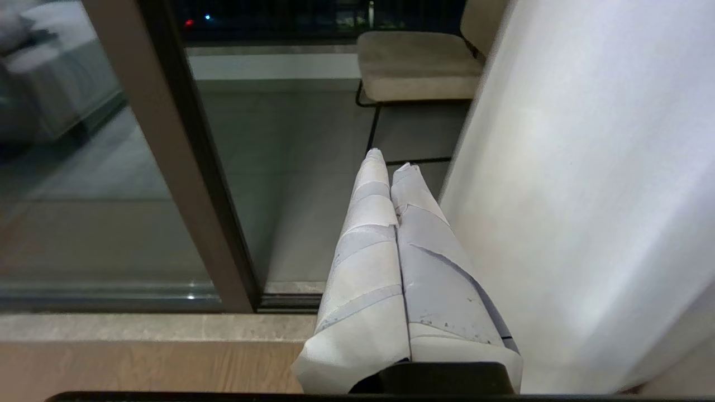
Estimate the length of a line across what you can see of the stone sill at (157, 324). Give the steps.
Real size ≈ 8.2 cm
Edge pixels: (157, 314), (157, 341)
Apparent size = 341 - 314 = 27 px
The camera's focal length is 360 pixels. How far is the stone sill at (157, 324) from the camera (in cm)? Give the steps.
Distance = focal length × real size / apparent size = 360 × 8.2 / 27 = 109.3 cm
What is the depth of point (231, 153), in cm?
173.0
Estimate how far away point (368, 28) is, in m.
2.132
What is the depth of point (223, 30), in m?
2.129
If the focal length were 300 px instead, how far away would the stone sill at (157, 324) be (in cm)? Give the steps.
Distance = focal length × real size / apparent size = 300 × 8.2 / 27 = 91.1 cm
